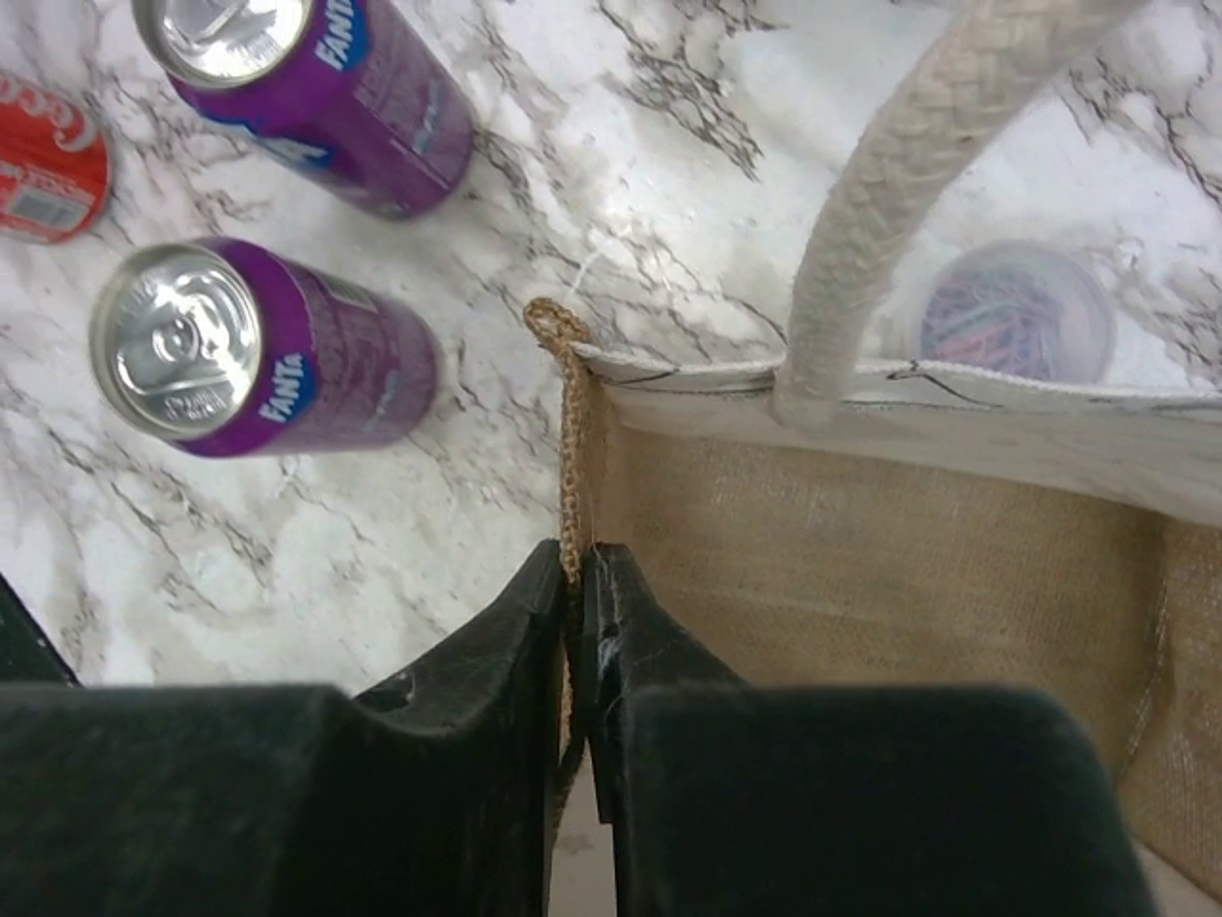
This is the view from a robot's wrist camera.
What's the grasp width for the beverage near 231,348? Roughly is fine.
For the beverage near 231,348, the width is 6 cm.
